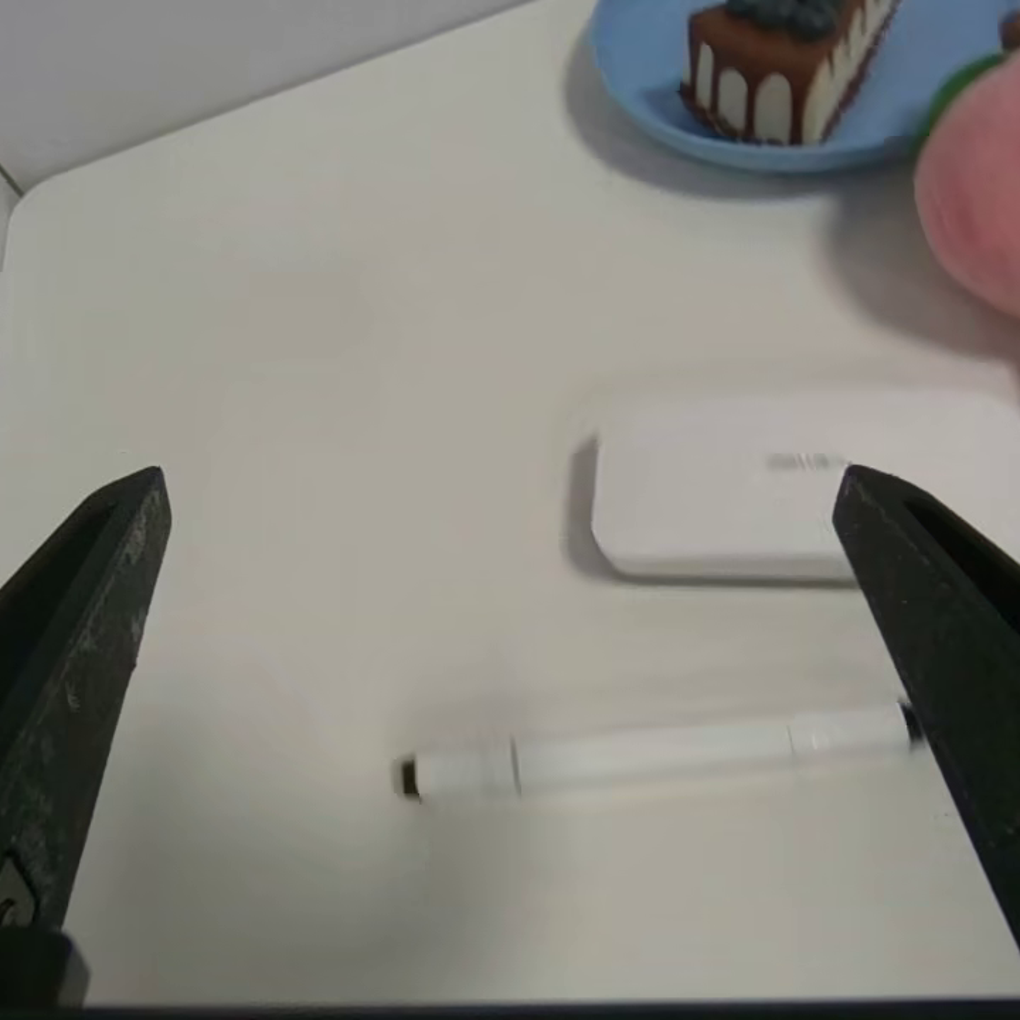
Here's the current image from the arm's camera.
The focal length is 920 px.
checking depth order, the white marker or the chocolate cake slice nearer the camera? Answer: white marker
